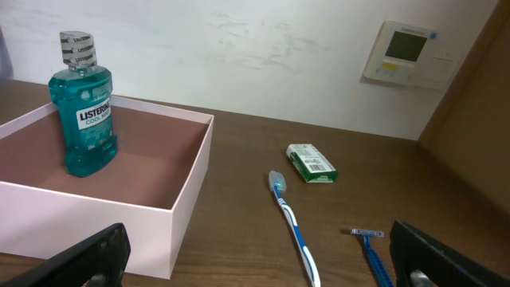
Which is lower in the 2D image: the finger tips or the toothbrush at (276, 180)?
The finger tips

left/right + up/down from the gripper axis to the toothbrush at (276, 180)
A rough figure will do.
Right by 4 cm, down by 15 cm

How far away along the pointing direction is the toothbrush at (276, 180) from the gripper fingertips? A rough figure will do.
26 cm

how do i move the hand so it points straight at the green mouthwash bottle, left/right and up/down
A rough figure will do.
Left by 19 cm, up by 1 cm

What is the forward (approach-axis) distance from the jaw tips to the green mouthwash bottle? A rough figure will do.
21 cm

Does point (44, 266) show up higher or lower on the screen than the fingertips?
Lower

